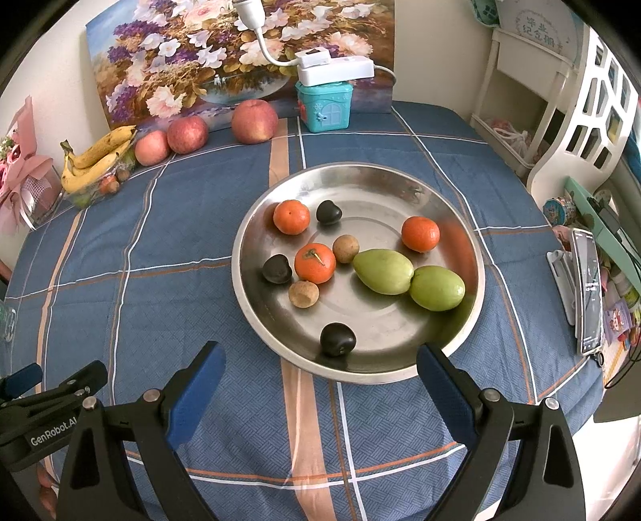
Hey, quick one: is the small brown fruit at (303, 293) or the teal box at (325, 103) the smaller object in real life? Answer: small brown fruit
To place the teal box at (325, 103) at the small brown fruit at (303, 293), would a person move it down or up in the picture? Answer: down
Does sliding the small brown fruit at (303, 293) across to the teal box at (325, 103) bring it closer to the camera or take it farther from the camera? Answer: farther
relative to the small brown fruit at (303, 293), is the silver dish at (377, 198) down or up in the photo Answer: up
